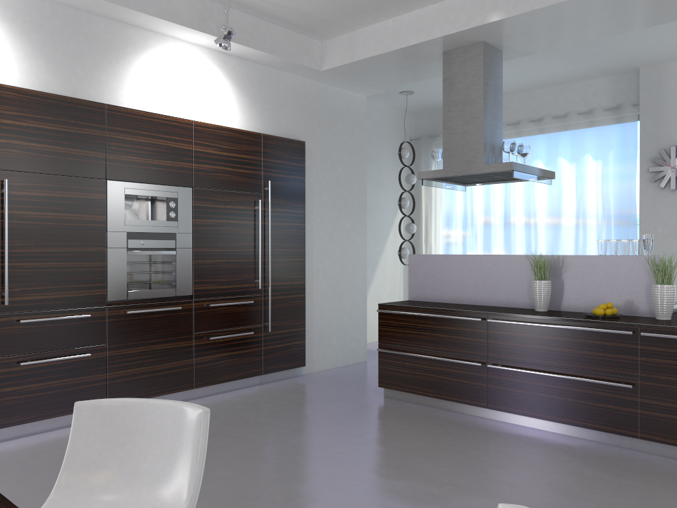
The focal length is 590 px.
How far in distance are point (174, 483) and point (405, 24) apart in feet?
15.1

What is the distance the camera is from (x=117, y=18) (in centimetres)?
471

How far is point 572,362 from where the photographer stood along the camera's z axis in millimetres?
4167

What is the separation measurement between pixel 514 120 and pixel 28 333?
259 inches

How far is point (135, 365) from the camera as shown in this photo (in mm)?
4822

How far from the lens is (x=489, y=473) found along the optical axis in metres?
3.52

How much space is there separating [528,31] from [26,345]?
4687 mm

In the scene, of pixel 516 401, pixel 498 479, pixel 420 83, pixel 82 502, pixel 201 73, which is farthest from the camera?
pixel 420 83

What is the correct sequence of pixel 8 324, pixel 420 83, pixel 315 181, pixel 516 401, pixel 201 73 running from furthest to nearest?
pixel 420 83
pixel 315 181
pixel 201 73
pixel 516 401
pixel 8 324

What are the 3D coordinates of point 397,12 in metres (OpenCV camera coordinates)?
(0.53, -2.19, 5.34)

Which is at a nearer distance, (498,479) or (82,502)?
(82,502)

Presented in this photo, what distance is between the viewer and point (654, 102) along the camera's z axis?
6826 mm

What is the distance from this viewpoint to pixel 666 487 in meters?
3.31

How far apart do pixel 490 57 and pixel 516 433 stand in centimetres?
325

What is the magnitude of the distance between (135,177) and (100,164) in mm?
306

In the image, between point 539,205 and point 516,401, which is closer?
point 516,401

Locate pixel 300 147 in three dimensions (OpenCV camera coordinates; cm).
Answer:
(-40, -113, 619)

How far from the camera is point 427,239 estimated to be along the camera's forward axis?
29.7 ft

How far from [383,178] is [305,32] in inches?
129

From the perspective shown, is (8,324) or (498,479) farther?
(8,324)

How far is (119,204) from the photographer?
4709 mm

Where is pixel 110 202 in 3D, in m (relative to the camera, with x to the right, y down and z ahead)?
(-1.81, -0.41, 4.65)

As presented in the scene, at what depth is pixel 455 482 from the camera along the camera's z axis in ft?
11.1
